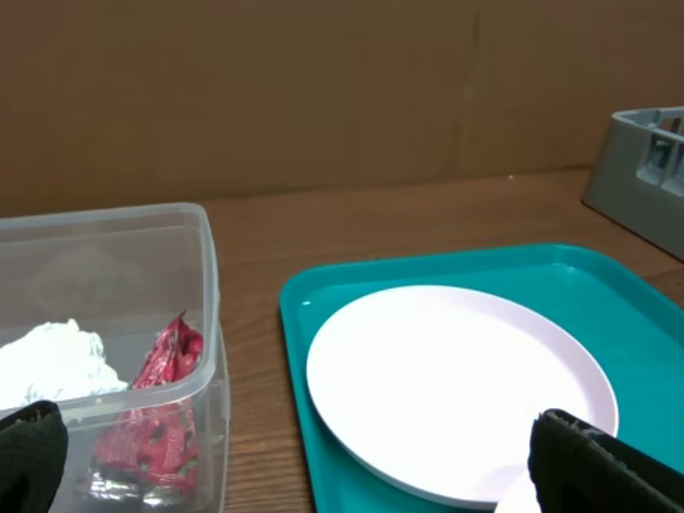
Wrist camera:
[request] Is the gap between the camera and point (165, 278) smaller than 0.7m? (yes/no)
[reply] yes
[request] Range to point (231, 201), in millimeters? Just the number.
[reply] 594
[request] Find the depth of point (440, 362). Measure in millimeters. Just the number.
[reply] 347
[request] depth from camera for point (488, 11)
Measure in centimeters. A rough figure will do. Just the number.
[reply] 57
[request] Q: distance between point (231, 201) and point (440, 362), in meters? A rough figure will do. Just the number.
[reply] 0.35
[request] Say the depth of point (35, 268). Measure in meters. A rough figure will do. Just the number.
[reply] 0.32
